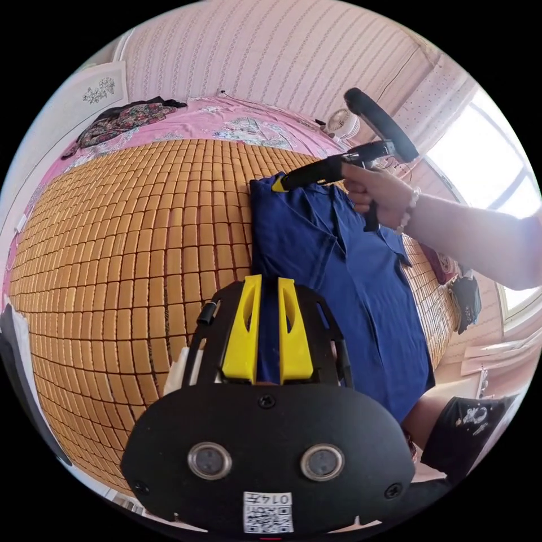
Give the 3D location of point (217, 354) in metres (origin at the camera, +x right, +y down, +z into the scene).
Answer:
(-0.025, 0.035, 0.065)

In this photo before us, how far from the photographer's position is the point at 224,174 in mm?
277

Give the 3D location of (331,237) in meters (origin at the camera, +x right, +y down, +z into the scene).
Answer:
(0.109, -0.073, 0.281)

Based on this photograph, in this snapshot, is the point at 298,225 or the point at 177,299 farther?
the point at 298,225

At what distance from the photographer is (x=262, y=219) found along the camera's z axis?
0.802 ft

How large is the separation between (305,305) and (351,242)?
27.1cm

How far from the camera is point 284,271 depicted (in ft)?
0.729

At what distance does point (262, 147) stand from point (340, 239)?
371mm

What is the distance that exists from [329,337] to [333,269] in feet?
0.650

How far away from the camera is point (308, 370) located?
6.0cm

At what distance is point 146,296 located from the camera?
0.505ft

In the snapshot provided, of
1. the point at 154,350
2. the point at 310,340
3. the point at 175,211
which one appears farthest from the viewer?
the point at 175,211

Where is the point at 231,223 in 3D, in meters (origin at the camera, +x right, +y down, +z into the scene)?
(-0.065, -0.082, 0.232)

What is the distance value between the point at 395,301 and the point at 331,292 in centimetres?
18.1

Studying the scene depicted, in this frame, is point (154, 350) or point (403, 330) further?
point (403, 330)

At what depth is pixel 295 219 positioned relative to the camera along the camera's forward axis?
27.2cm

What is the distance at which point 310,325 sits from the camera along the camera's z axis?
8.1 cm

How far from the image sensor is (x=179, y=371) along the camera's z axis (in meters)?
0.058

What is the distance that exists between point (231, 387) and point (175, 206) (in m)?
0.263

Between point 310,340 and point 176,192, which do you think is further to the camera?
point 176,192

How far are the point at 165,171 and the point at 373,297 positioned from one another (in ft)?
1.575

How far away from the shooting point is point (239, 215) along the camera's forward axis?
0.244m

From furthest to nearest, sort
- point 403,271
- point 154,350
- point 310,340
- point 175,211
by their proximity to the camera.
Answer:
point 403,271 > point 175,211 > point 154,350 > point 310,340
